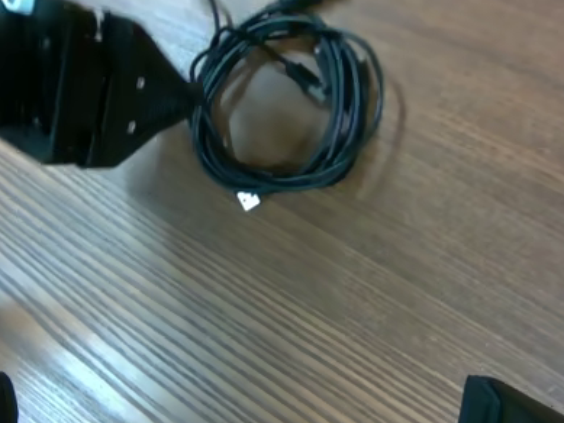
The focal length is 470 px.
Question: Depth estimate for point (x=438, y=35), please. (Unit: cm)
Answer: 29.2 cm.

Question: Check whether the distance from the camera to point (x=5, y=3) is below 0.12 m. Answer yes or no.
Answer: No.

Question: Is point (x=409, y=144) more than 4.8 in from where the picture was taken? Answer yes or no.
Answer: Yes.

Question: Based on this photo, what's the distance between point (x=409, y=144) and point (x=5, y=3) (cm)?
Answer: 21.9 cm.

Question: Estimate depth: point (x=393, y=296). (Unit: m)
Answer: 0.277 m.

